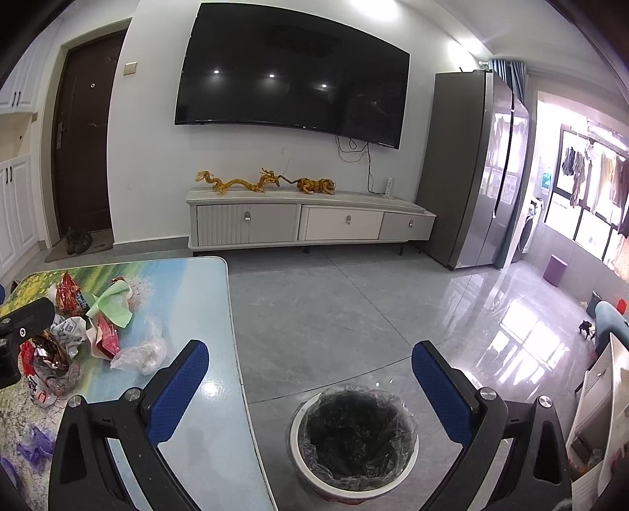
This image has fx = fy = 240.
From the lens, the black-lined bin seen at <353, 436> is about 493 millimeters away.
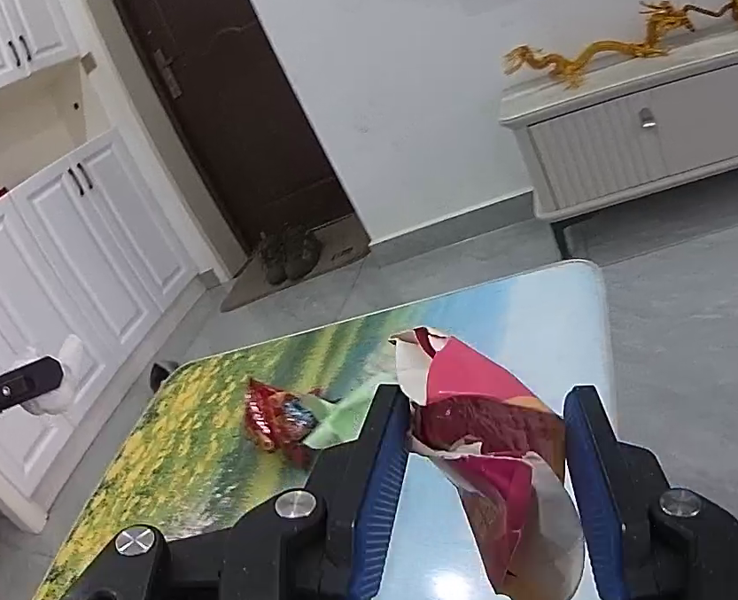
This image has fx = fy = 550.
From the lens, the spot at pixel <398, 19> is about 1390 millimeters away.
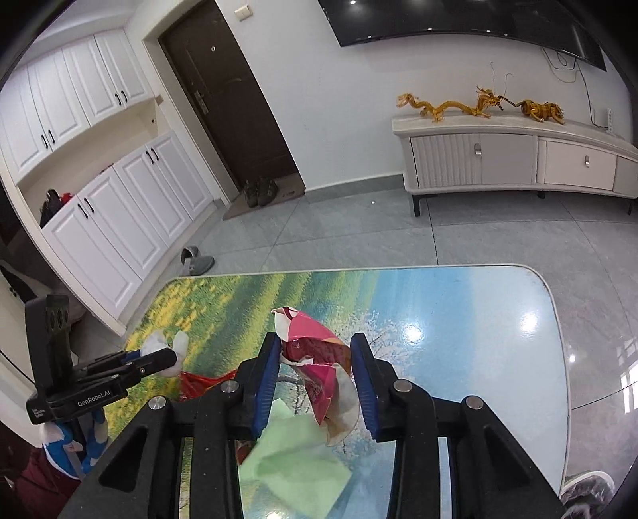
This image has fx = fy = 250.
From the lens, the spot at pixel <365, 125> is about 1039 millimeters away.
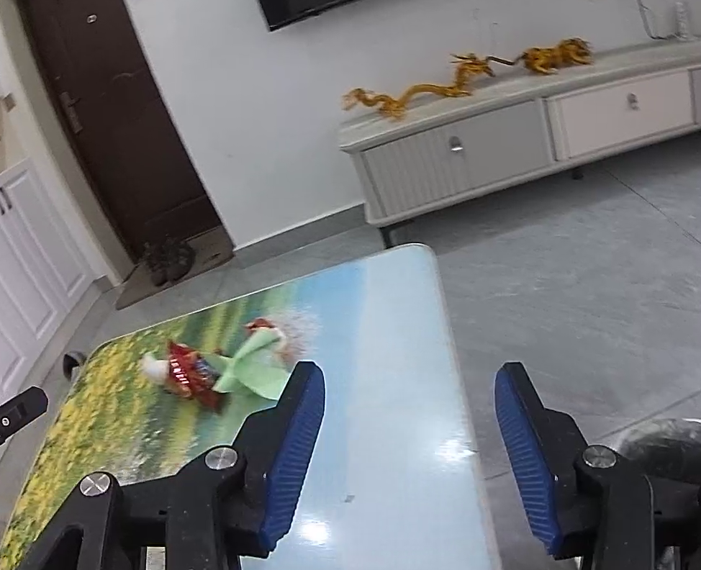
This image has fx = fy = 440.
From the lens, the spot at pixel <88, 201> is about 2233 millimeters away.
